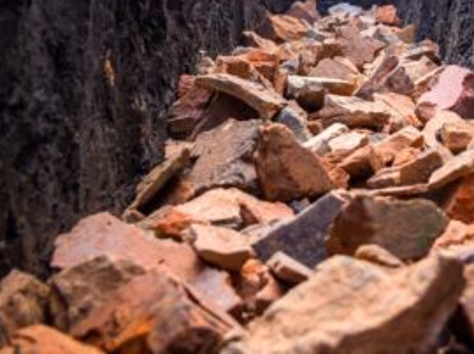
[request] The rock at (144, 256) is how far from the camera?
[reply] 79.3 cm
